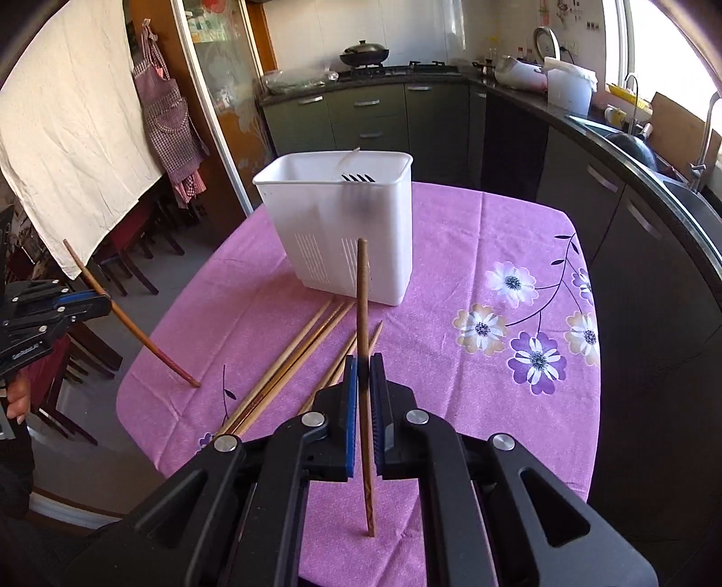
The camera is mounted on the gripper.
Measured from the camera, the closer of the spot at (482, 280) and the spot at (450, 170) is the spot at (482, 280).
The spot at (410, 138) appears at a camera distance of 1.55 m.
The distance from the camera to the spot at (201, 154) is 1.08 m.
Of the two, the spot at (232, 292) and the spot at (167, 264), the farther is the spot at (167, 264).
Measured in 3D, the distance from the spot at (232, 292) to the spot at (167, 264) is 1.88 m.
